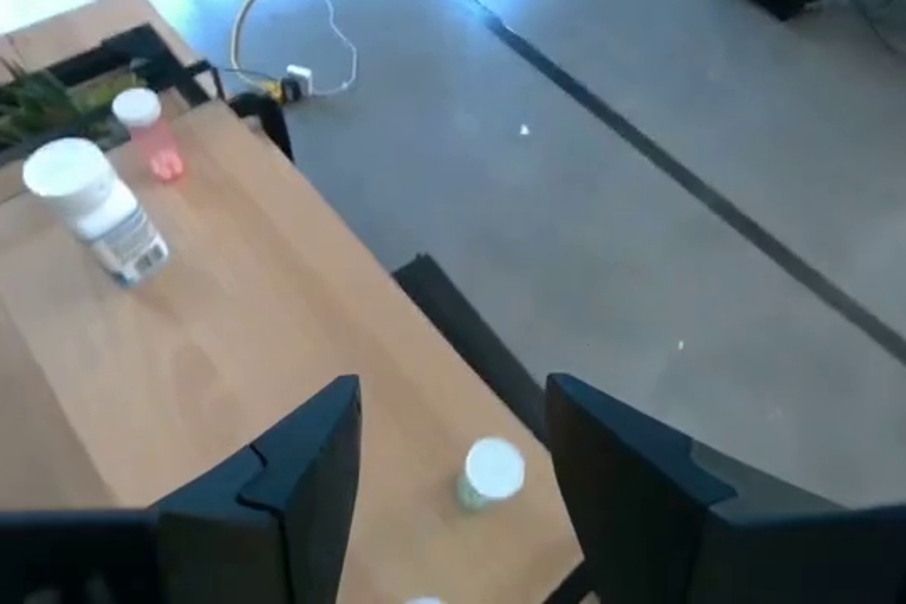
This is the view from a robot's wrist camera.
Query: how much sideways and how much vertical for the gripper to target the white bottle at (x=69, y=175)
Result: 7.3 inches to the left and 0.8 inches up.
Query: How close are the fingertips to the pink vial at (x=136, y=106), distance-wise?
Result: Roughly 12.3 inches.
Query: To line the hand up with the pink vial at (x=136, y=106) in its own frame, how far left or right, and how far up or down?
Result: 7.0 inches to the left and 2.1 inches up.
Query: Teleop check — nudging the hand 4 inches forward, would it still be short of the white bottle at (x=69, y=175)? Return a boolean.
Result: True
